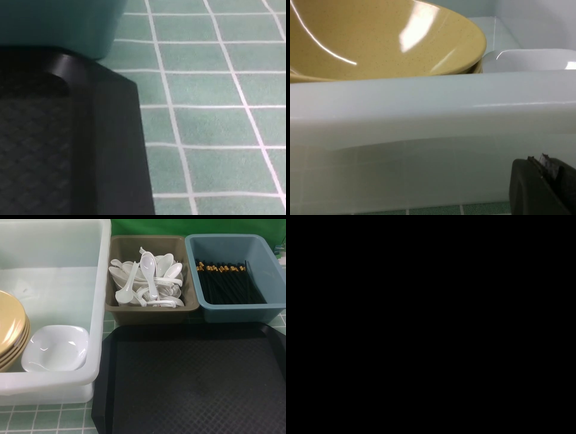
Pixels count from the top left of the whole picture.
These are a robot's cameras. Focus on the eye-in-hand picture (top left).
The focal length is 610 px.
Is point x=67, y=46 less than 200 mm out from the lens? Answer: nope
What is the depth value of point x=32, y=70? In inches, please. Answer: 15.6 in
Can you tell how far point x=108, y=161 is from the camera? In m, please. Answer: 0.295 m
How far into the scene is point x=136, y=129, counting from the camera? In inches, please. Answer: 12.4 in
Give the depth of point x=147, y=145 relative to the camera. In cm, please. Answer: 35.0 cm
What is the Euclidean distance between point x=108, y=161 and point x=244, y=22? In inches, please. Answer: 8.8 in
